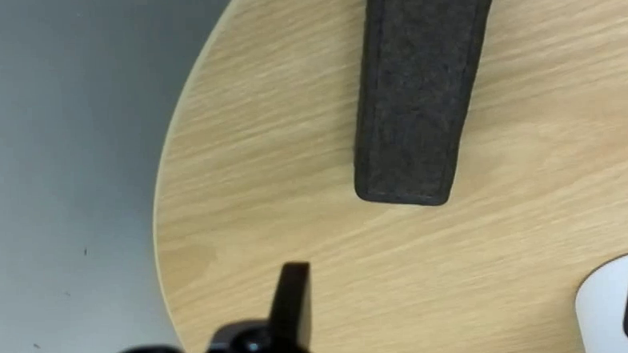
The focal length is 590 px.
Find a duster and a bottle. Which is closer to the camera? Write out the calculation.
Duster: pixel (422, 81), depth: about 26.1 cm
Bottle: pixel (608, 335), depth: about 35.4 cm
Depths: 26.1 < 35.4
Answer: duster
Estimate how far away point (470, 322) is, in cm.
41.3
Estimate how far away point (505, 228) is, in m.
0.350
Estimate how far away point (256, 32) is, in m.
0.268
